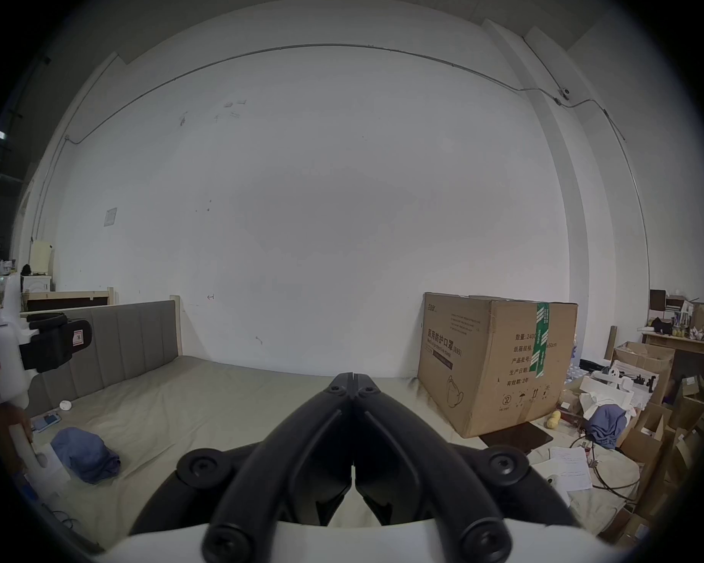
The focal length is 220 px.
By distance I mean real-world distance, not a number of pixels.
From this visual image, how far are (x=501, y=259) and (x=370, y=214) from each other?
0.911m

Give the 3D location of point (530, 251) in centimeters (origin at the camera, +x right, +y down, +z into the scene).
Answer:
(129.7, -22.2, 122.5)

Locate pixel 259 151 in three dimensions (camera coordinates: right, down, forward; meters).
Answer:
(-0.597, -0.847, 1.173)

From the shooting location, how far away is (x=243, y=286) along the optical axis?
3.787 feet

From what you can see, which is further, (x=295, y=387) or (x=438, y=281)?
(x=438, y=281)

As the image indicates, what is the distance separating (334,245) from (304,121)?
0.909 m

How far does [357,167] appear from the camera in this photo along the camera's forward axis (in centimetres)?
118.9

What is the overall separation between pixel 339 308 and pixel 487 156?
4.905ft

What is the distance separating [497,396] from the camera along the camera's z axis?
0.570 meters

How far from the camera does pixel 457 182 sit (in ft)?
3.947

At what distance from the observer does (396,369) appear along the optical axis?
46.47 inches

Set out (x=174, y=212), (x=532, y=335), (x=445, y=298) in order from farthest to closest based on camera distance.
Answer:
(x=174, y=212)
(x=445, y=298)
(x=532, y=335)

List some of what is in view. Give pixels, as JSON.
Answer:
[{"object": "crumpled blue shirt", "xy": [86, 454]}]

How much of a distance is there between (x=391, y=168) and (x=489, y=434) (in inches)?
55.87

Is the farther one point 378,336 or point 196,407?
point 378,336

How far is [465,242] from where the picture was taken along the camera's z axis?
120.0 centimetres

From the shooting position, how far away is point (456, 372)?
738 mm

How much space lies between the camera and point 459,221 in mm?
1200
